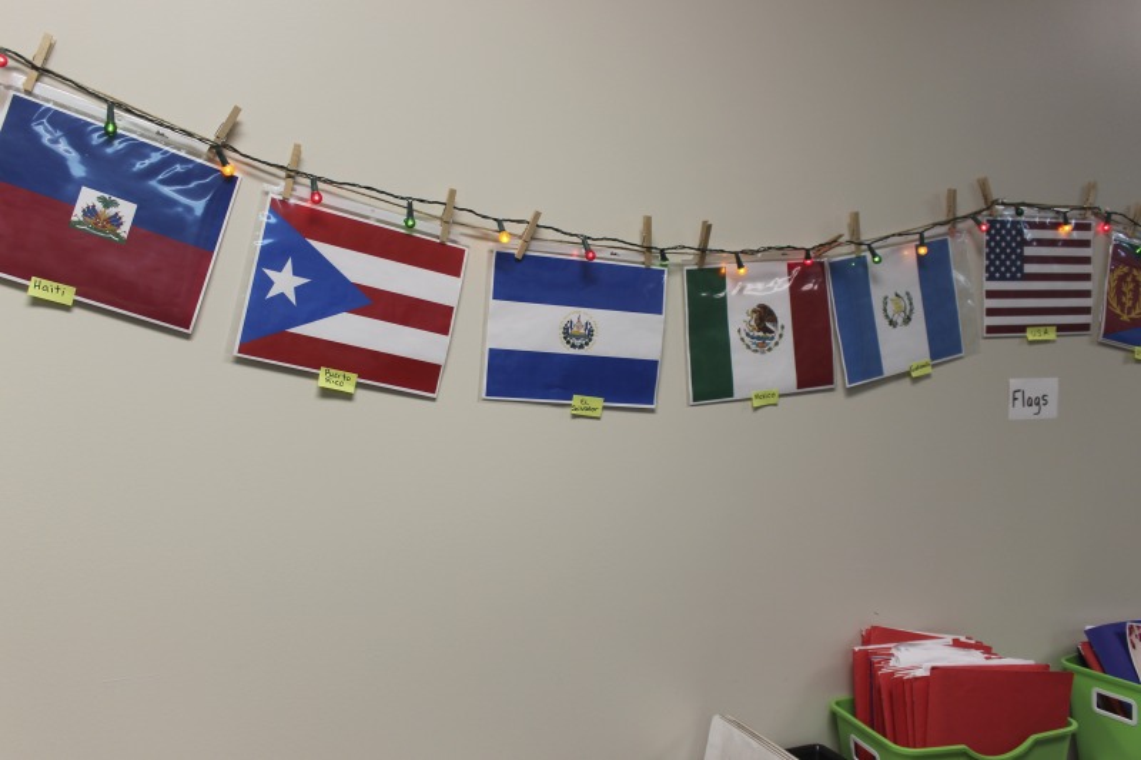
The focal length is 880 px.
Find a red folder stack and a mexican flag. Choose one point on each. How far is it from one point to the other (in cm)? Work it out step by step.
Red folder stack: at (954, 692), depth ≈ 132.6 cm
Mexican flag: at (758, 330), depth ≈ 140.2 cm
Gap in the image plane ≈ 61.8 cm
Depth gap = 140.2 − 132.6 = 7.6 cm
Total distance = √(gap in the image plane² + depth gap²) = √(61.8² + 7.6²) = 62.3 cm
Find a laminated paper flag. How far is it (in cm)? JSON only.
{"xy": [351, 298], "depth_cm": 117.6}
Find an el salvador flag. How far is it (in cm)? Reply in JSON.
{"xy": [574, 330], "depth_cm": 129.3}
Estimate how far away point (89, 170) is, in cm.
105.9
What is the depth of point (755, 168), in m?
1.43
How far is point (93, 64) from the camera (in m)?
1.07
